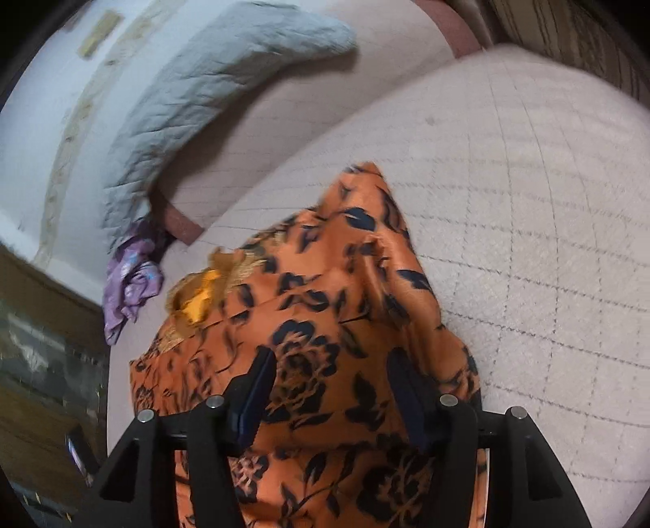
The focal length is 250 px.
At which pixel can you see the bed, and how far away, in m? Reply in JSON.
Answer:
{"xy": [528, 244], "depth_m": 0.112}

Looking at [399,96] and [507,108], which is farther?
[399,96]

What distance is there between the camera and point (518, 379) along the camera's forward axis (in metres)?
0.089

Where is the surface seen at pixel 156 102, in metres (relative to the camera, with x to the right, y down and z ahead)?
(-0.264, -0.276, 0.236)

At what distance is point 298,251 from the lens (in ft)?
0.646

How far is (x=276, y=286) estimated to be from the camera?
0.195 m

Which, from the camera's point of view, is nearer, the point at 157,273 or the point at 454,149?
the point at 454,149

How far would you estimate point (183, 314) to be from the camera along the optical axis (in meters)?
0.283

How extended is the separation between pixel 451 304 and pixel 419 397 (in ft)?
0.226

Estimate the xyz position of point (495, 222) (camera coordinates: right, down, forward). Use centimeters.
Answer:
(10.5, -3.9, 13.1)

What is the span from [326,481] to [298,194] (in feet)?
0.892

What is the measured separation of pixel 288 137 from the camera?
33.9cm

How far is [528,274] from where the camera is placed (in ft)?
0.349

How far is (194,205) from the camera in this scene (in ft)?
1.324

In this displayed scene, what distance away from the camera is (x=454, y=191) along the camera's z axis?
159mm

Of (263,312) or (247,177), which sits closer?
(263,312)

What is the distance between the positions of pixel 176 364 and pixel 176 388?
0.030 meters

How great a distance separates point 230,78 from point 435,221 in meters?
0.328
